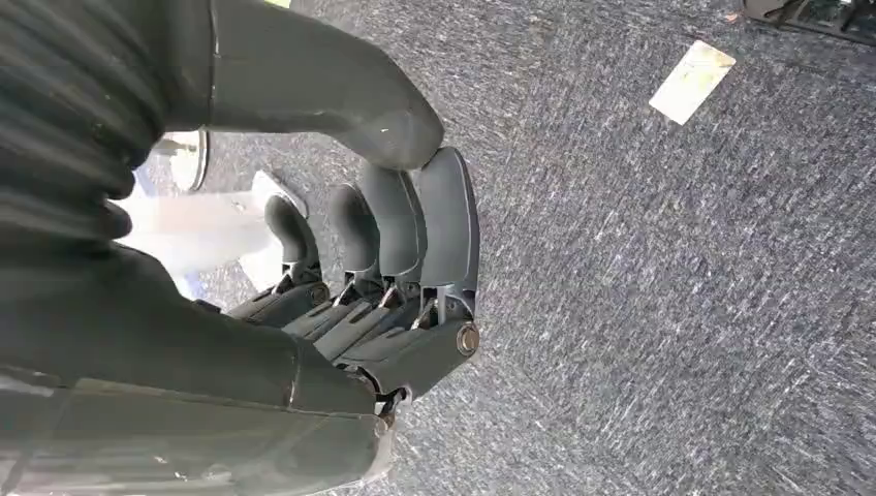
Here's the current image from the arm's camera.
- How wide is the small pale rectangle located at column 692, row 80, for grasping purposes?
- My estimate is 2 inches.
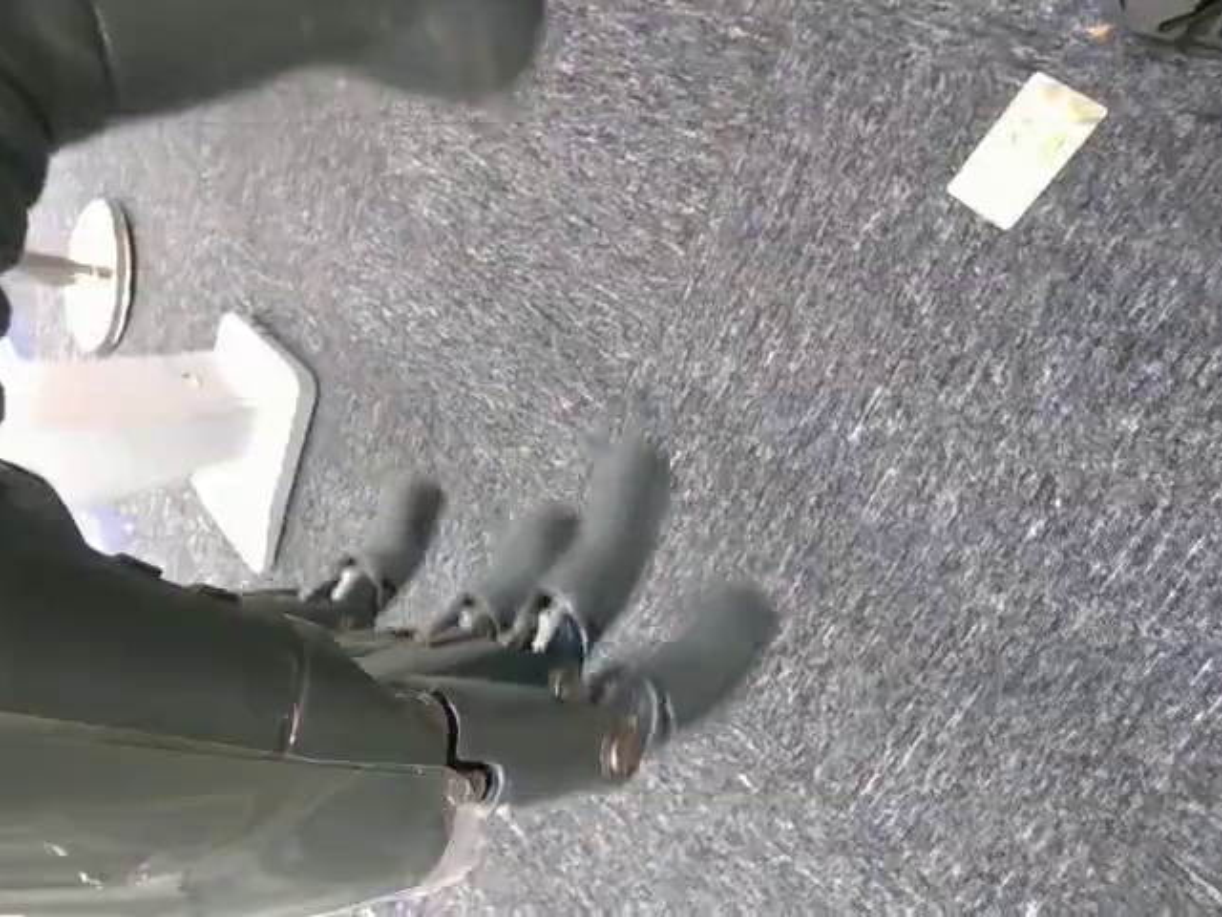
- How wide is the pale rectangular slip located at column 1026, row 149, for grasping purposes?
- My estimate is 2 inches.
